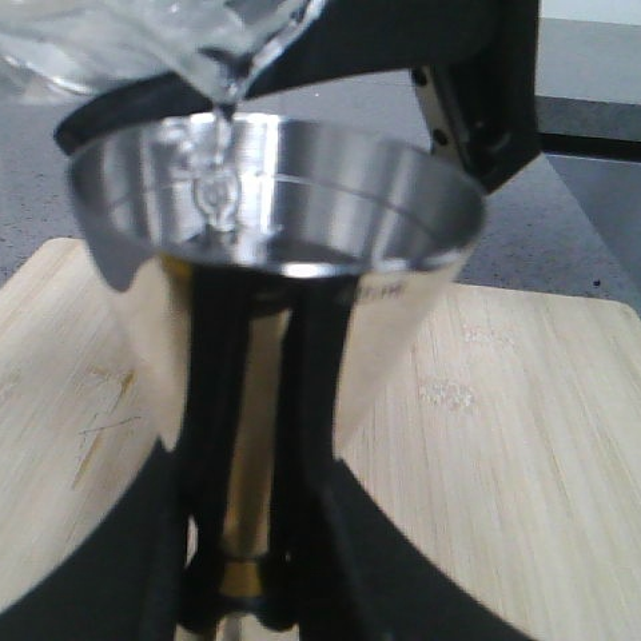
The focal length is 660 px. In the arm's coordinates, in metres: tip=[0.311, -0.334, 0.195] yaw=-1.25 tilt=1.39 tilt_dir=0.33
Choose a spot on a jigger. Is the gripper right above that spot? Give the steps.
Jigger: at (267, 327)
Spot straight below the gripper: (244, 480)
Error right in the picture ≈ 0.002 m
Error up in the picture ≈ -0.026 m (measured parallel to the ground, though from here the point appears above the landing spot)
Picture right, in the arm's axes = (cos(yaw), sin(yaw)) = (cos(-1.25), sin(-1.25)) = (0.315, -0.949)
Picture up, in the arm's axes = (-sin(yaw), cos(yaw)) = (0.949, 0.315)
Move = error right × picture right + error up × picture up = 0.002 × (0.315, -0.949) + (-0.026) × (0.949, 0.315) = (-0.024, -0.010) m
Target = tip + move = (0.311, -0.334) + (-0.024, -0.010) = (0.287, -0.344) m
Distance to move = √((-0.024)² + (-0.010)²) = 0.026 m
Lined up (within 0.02 m)? 0.026 ≥ 0.02, so no
